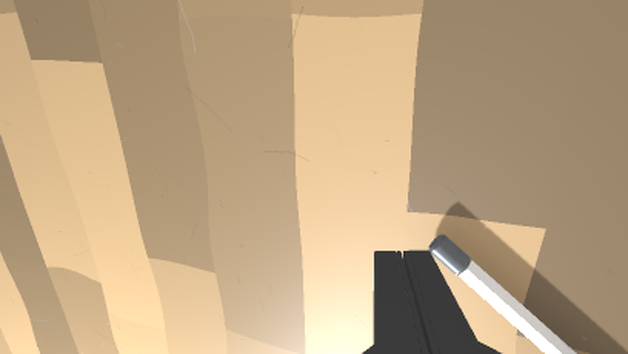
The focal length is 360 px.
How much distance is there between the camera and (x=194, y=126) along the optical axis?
0.575 ft

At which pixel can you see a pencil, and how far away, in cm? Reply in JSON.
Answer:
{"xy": [513, 310], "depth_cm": 12.6}

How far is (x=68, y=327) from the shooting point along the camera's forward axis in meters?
0.298

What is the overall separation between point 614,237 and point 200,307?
0.209 meters

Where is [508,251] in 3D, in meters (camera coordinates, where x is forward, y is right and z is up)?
(0.128, 0.076, -0.029)

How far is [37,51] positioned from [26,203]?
0.359 ft

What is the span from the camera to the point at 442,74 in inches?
4.68

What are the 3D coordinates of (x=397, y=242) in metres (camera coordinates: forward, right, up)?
(0.148, 0.037, -0.028)

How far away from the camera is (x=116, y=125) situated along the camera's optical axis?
198 millimetres

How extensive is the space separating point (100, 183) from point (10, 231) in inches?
4.63

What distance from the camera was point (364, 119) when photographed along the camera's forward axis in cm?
13.7

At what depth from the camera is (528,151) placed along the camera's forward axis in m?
0.114

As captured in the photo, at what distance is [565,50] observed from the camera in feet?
0.330

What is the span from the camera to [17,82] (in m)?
0.220
